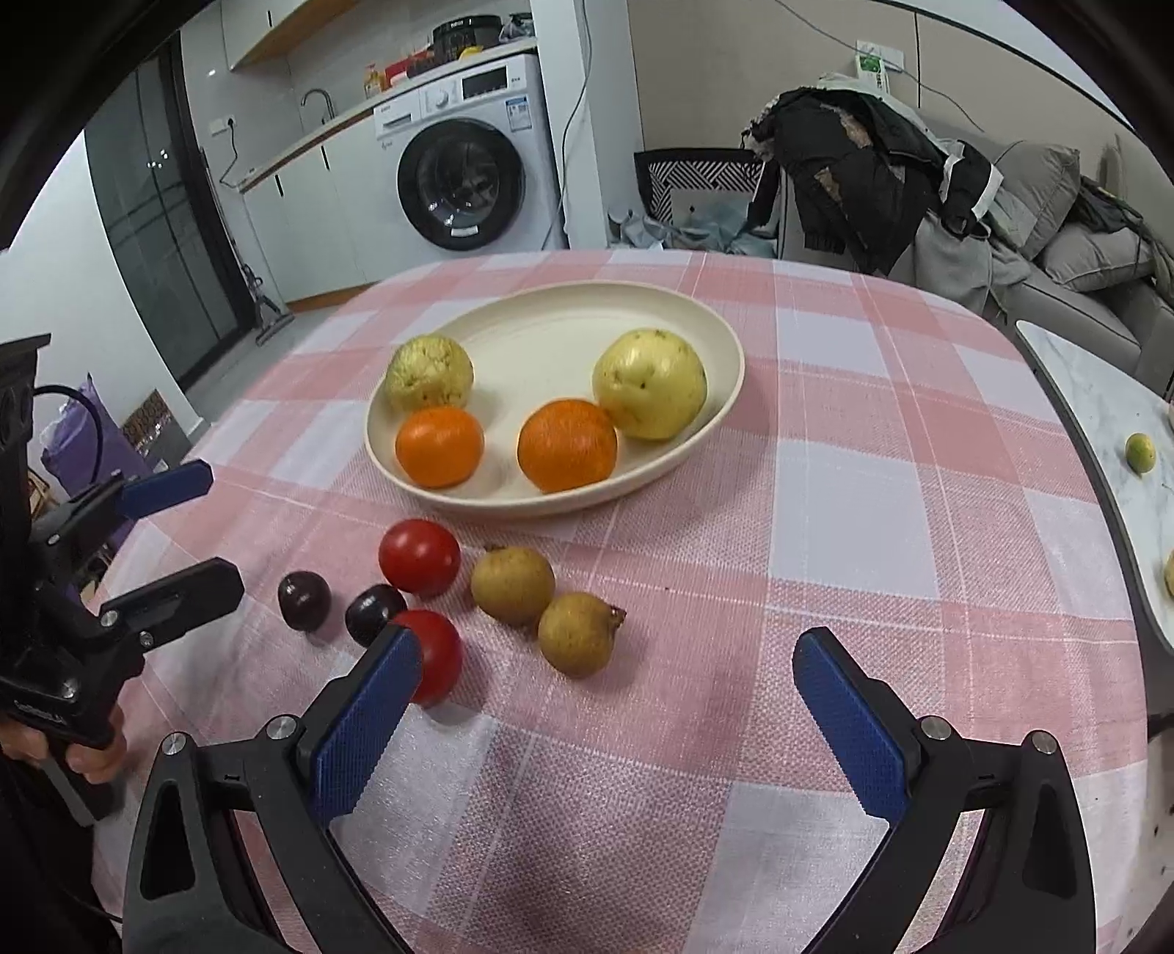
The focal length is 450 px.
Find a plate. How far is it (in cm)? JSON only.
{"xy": [536, 346], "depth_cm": 26.0}
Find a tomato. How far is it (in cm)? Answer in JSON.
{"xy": [417, 551], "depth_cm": 14.4}
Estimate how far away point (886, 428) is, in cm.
19.3
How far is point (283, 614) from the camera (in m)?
0.143
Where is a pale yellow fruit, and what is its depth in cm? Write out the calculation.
Location: (650, 379)
Opposite edges: (617, 340), (685, 427)
Apparent size = √((685 − 617)² + (427 − 340)²) = 110 px
Physical size ≈ 4.3 cm
Distance = focal length × physical size ÷ apparent size = 450 × 4.3 ÷ 110 = 17.6 cm
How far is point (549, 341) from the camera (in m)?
0.262
